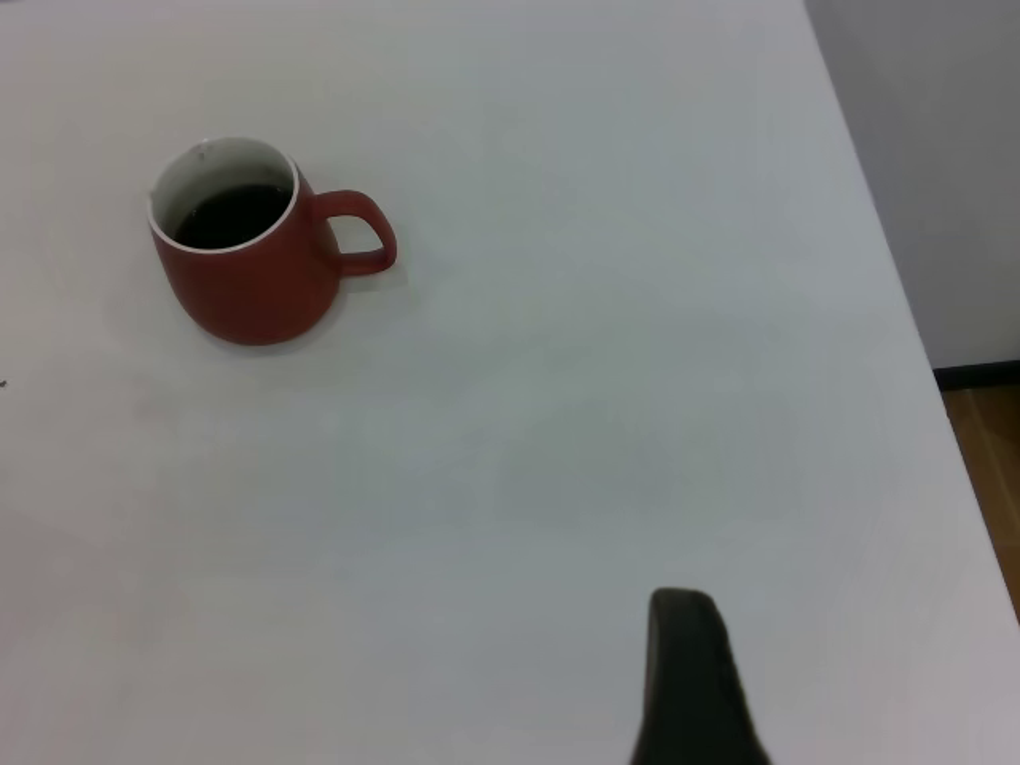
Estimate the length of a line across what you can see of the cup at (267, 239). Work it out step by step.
Physical size ≈ 11.3 cm
Edges: (195, 146), (325, 314)
Size in pixels = √((325 − 195)² + (314 − 146)²) = 212 px
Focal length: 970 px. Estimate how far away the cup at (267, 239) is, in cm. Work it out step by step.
Distance = focal length × physical size / size in pixels = 970 × 11.3 / 212 = 51.7 cm
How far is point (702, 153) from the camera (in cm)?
62.0
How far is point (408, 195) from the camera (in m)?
0.609
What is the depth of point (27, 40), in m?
0.684
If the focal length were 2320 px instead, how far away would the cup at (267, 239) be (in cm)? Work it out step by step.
Distance = focal length × physical size / size in pixels = 2320 × 11.3 / 212 = 123.7 cm
